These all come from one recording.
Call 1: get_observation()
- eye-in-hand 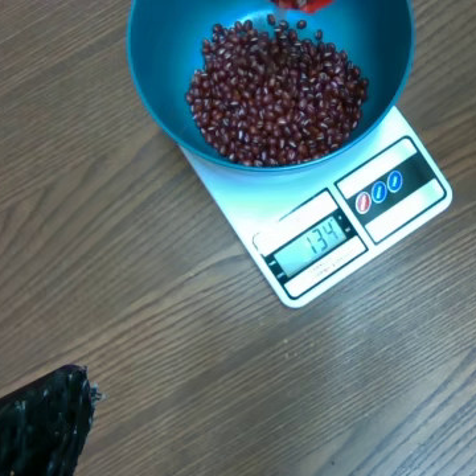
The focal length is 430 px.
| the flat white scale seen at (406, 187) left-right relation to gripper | right |
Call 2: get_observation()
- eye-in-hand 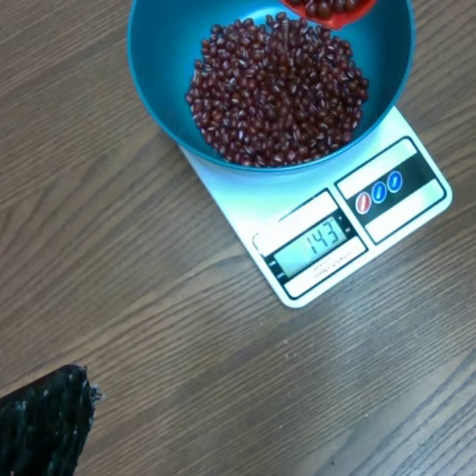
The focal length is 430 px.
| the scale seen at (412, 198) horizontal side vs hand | right |
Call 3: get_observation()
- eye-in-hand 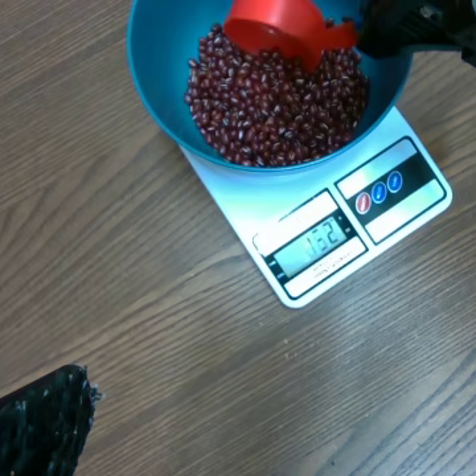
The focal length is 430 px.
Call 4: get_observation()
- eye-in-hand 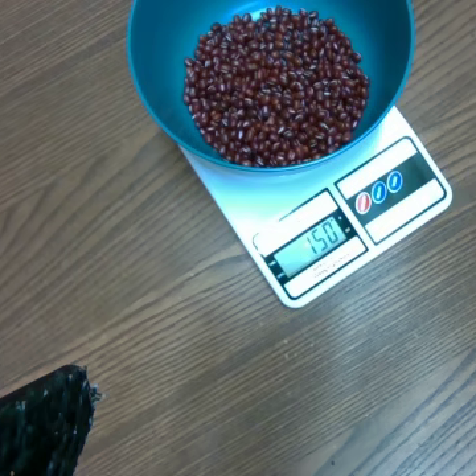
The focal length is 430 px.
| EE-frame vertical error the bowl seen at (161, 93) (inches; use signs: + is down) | -1.4 |
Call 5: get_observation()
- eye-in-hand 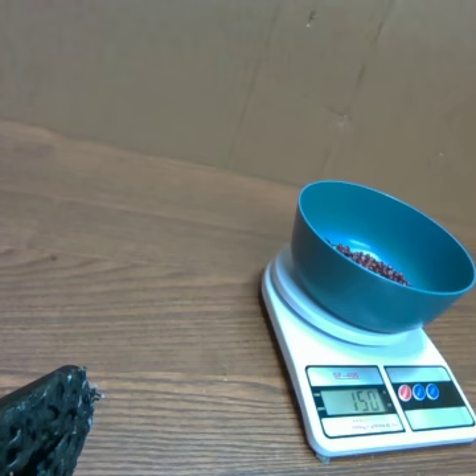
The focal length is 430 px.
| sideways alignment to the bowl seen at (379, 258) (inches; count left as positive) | -3.2 |
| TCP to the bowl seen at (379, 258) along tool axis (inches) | 12.9 |
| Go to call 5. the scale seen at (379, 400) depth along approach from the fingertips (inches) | 6.6 |
